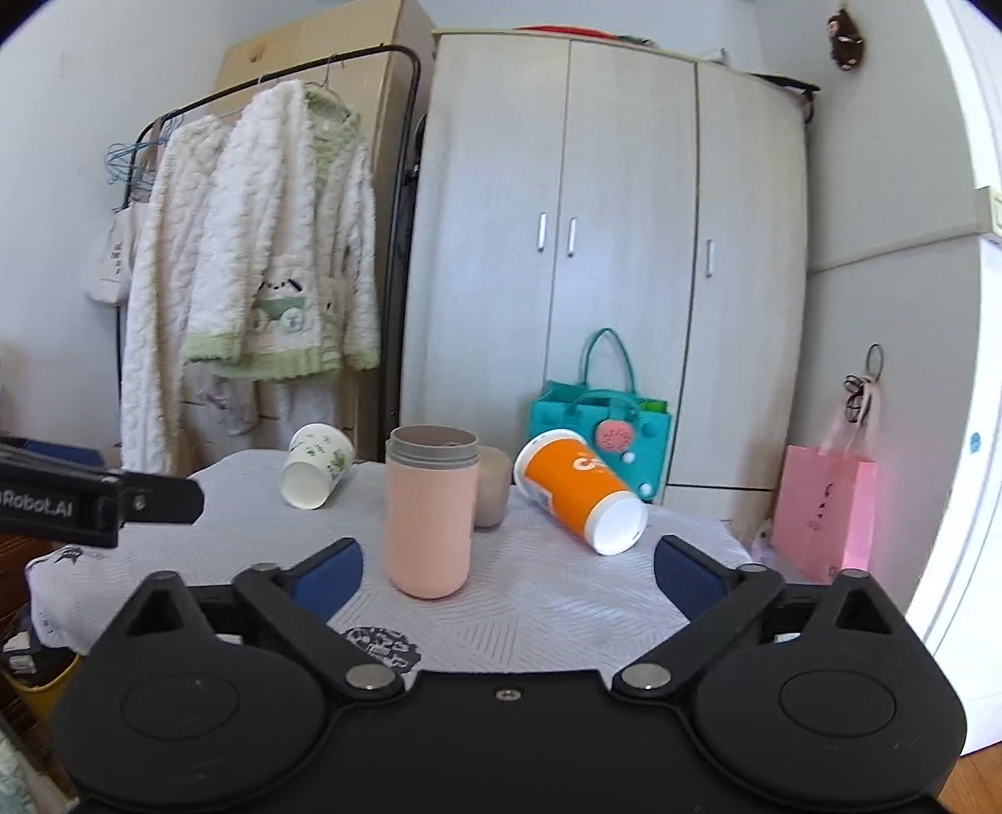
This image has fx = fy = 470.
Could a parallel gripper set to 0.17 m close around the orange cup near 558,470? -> yep
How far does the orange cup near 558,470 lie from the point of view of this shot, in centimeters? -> 44.5 cm
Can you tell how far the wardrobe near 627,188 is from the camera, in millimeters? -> 1005 mm
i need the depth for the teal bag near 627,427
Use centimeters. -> 91.7 cm
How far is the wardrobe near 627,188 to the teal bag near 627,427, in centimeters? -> 60.2 cm
